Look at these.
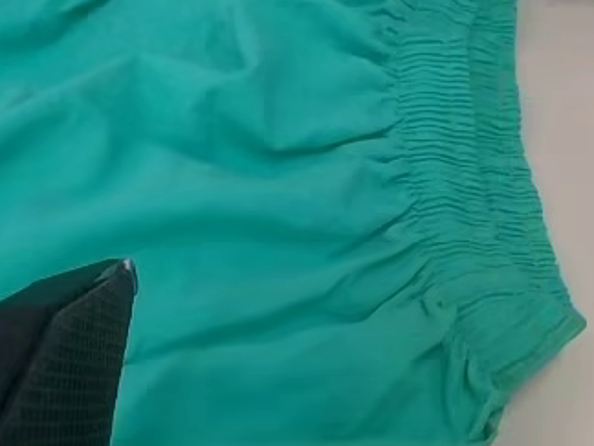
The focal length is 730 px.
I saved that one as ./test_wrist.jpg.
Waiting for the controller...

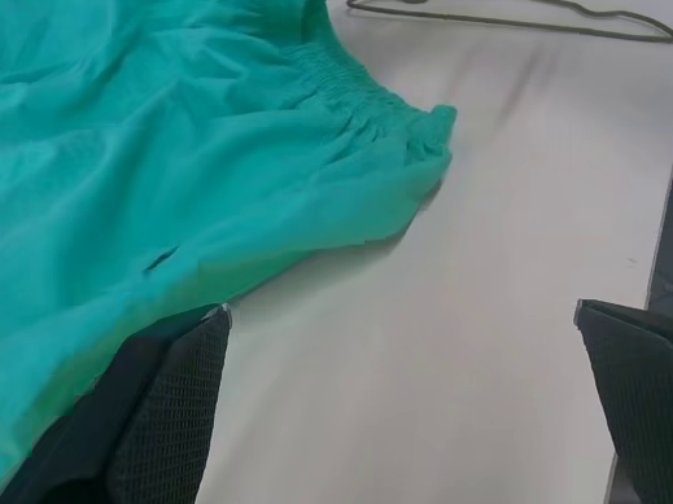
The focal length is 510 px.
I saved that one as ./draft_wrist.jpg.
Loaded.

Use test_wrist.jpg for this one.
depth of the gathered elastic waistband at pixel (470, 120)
~25.3 cm.

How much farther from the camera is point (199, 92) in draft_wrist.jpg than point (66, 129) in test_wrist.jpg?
4.3 cm.

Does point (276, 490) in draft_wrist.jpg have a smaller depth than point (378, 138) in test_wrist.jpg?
Yes.

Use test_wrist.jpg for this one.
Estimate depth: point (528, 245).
~22.6 cm.

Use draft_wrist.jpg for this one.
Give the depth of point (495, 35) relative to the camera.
~39.1 cm.

